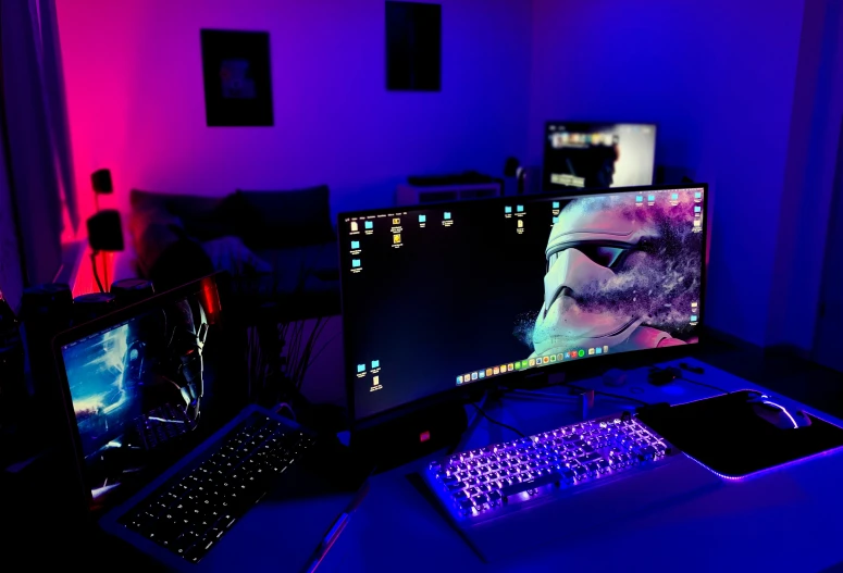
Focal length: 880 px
* **the illuminated rgb keyboard at pixel (543, 466) vs the pillow at pixel (195, 211) farther:** pillow
* **the laptop keyboard at pixel (219, 487) distance from lens (m):** 1.24
